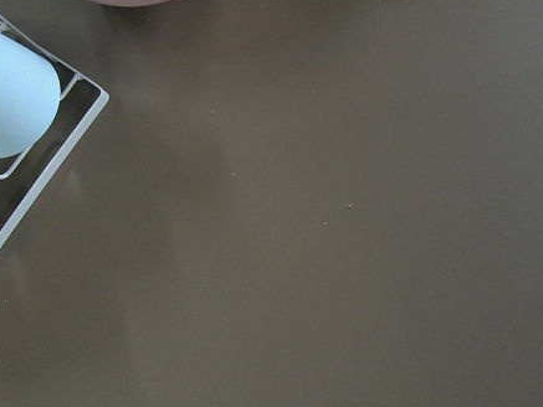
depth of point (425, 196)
about 16.7 in

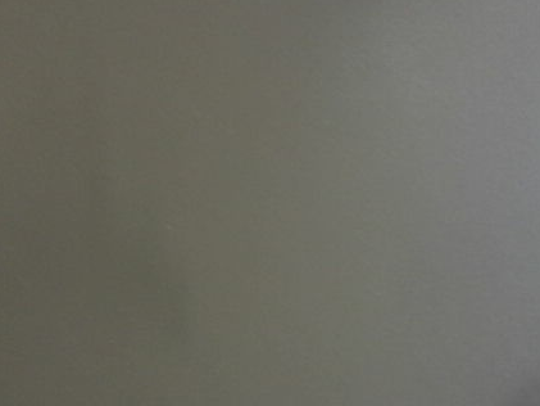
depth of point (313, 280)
about 11.2 in

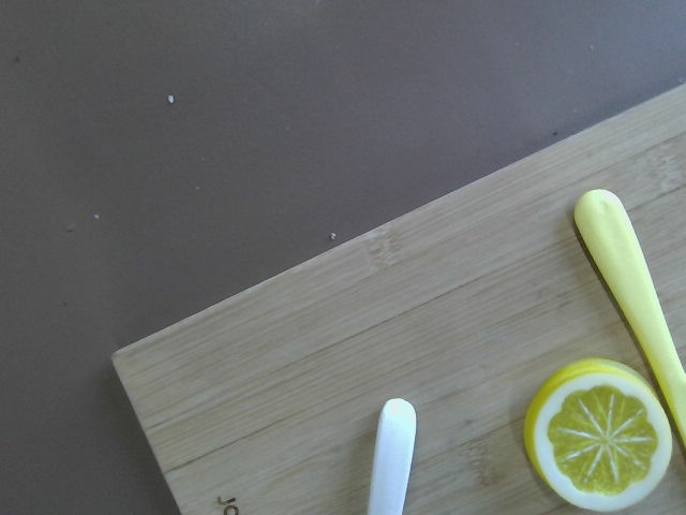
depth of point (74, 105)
about 10.2 in

